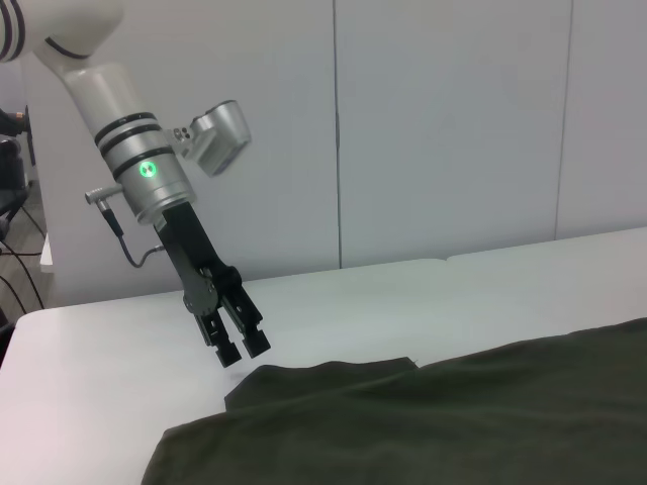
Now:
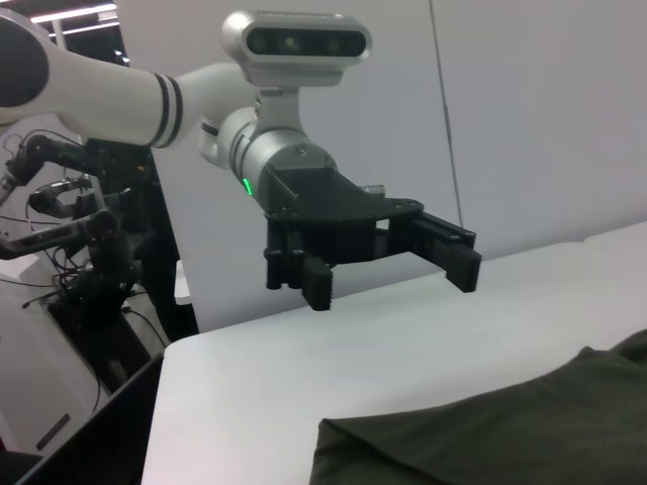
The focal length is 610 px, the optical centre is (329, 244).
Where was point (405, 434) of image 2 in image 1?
[247, 430]
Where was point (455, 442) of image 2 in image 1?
[292, 440]
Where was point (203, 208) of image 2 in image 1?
[76, 178]
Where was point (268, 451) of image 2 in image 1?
[108, 437]
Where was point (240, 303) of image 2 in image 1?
[105, 281]
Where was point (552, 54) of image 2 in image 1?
[440, 79]
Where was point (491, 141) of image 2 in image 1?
[375, 153]
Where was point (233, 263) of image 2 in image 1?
[102, 239]
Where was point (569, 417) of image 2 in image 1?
[398, 423]
